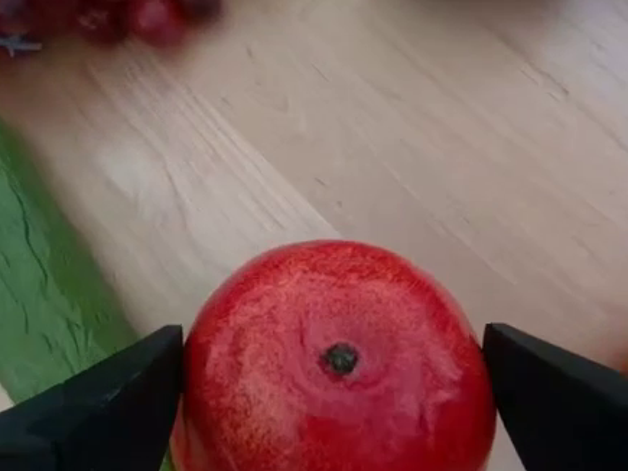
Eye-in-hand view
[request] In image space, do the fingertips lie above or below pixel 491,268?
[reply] The fingertips appear below pixel 491,268 in the 2D image.
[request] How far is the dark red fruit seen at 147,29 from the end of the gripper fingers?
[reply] The fingertips are 0.127 metres from the dark red fruit seen at 147,29.
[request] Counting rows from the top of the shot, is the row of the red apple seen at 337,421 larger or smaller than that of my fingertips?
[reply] The row number is larger for the red apple seen at 337,421.
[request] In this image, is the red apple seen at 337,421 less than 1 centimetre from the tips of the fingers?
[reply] No
